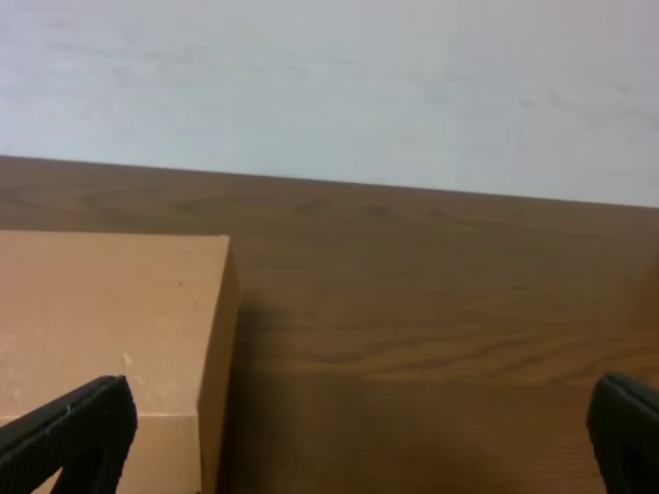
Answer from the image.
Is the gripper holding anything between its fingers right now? No, there's nothing held between the fingers.
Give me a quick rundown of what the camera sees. A tan box-like object sits on the left against a brown wood-grain surface, with a whitish area across the top. Two black gripper fingertips poke in from the lower left and right edges.
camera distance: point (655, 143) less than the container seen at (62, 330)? No
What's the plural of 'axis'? The plural of 'axis' is 'axes'.
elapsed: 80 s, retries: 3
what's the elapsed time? 80 s
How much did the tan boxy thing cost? I can't tell its price from a photo.
